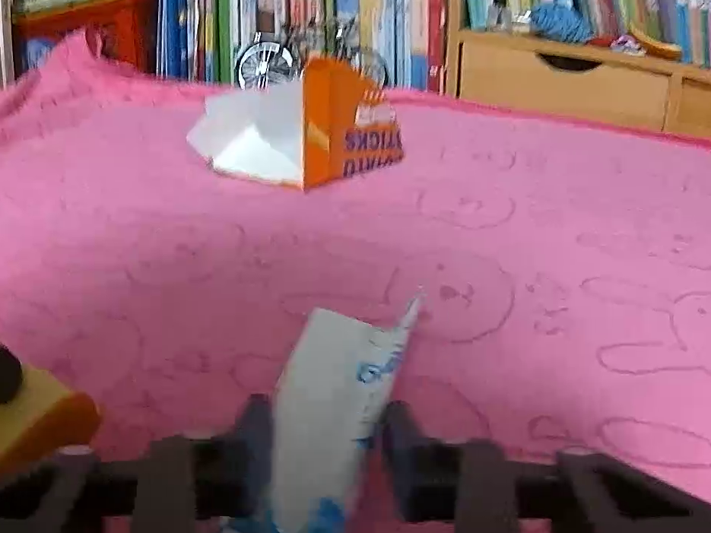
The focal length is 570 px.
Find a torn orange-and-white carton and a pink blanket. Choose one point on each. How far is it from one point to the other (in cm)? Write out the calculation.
Torn orange-and-white carton: at (325, 126), depth ~ 35.8 cm
Pink blanket: at (689, 311), depth ~ 23.8 cm
Offset in the image plane ~ 21.2 cm
Depth offset = 35.8 - 23.8 = 12.0 cm
Straight-line distance = sqrt(offset in the image plane**2 + depth offset**2) = sqrt(21.2**2 + 12.0**2) = 24.4 cm
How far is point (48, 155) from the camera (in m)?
0.453
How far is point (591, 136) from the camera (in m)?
0.492
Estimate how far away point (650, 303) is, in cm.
24.6
